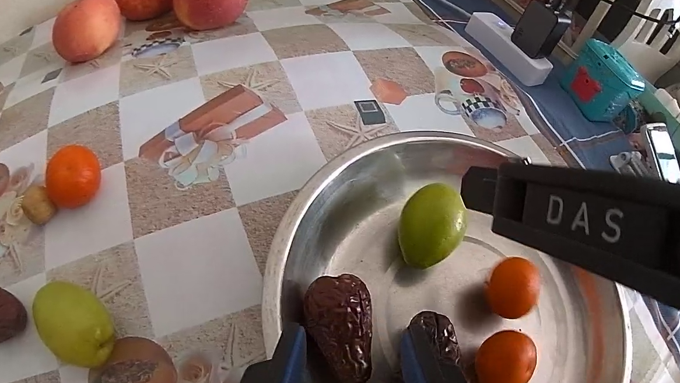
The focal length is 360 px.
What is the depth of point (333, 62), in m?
0.27
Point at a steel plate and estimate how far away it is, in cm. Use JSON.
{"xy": [286, 247], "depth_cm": 16.3}
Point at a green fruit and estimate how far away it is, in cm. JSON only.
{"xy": [430, 224], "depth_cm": 18.7}
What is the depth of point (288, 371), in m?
0.09
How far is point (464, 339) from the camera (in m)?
0.19
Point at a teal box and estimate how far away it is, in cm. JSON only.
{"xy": [609, 83], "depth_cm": 30.4}
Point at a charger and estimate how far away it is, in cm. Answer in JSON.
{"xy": [543, 29], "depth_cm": 29.5}
